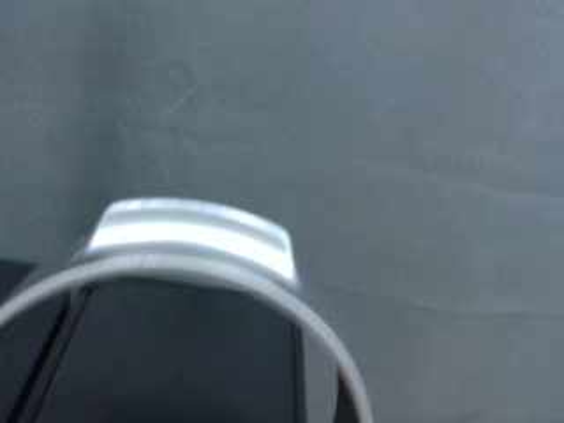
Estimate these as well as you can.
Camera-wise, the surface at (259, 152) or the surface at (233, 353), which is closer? surface at (233, 353)
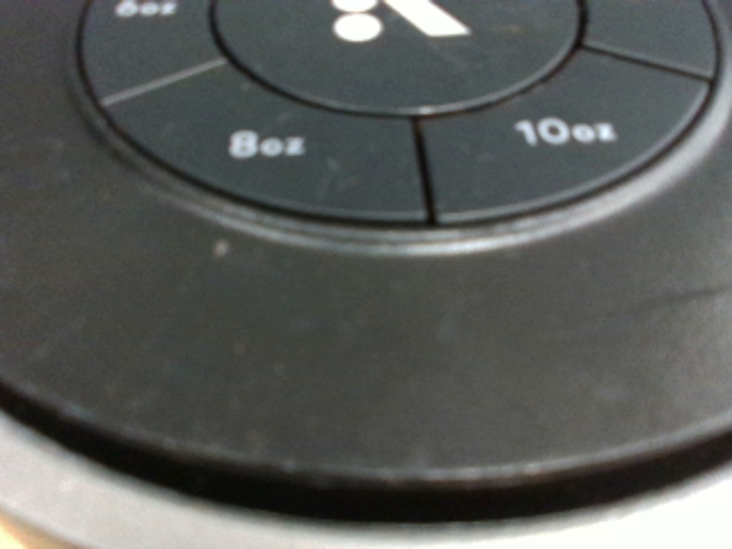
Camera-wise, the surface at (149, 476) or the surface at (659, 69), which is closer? surface at (149, 476)
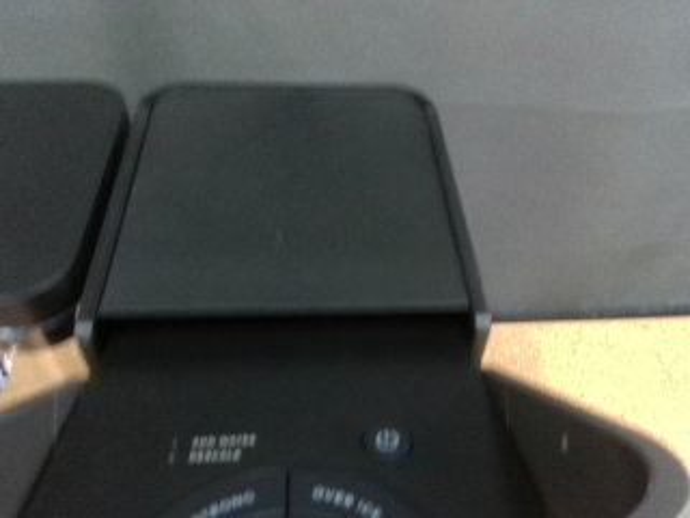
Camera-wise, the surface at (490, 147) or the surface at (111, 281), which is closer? surface at (111, 281)
